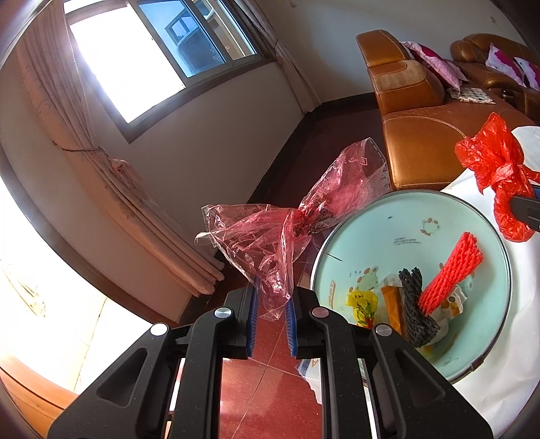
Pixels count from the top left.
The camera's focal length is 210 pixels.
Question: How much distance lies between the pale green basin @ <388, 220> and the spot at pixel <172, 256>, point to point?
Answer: 80.9 centimeters

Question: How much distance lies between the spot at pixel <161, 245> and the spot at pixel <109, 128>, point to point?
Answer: 58.7 centimeters

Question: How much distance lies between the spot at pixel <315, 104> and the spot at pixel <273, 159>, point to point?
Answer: 116.0 centimeters

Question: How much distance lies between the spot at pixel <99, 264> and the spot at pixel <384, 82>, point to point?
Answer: 157.4 centimeters

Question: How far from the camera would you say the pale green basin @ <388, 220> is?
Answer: 25.0 centimeters

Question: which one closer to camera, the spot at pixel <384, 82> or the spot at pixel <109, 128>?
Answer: The spot at pixel <109, 128>

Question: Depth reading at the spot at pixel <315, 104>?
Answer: 220.1 centimeters

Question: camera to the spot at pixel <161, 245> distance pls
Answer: 76.4 centimeters

